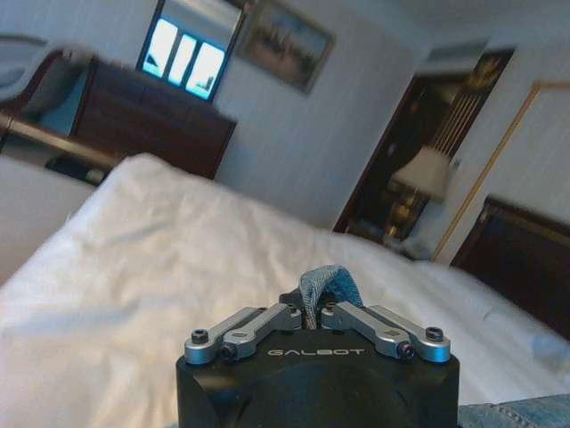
**Question:** How far back from the lens is the spot at <22, 260>?
[A] 1.8 feet [B] 0.7 feet [C] 2.8 feet [D] 1.1 feet
**Answer:** C

**Question:** Measure the straight-line distance from the spot at <22, 260> to the spot at <531, 171>.
[A] 5.1 feet [B] 8.3 feet
**Answer:** B

**Question:** Does the camera see the spot at <427, 93> at a greater distance than the spot at <538, 258>?
[A] Yes [B] No
**Answer:** A

**Question:** Give the depth of the spot at <58, 95> relative to the camera.
[A] 8.9 feet [B] 4.2 feet
**Answer:** A

